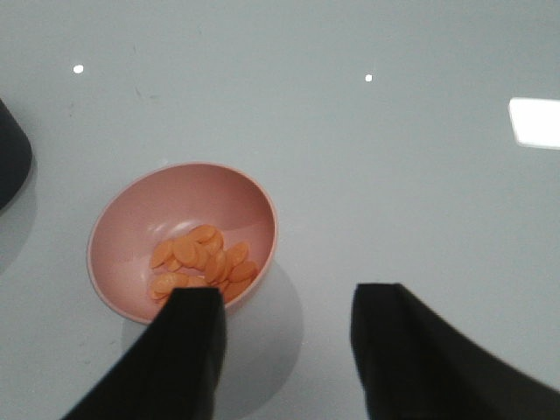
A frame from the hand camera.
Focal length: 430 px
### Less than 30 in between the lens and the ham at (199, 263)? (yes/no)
Yes

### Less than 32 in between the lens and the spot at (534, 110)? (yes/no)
Yes

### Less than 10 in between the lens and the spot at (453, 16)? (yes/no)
No

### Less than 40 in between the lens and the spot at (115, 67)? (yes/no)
Yes

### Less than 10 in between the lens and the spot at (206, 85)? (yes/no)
No

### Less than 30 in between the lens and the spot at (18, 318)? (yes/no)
Yes

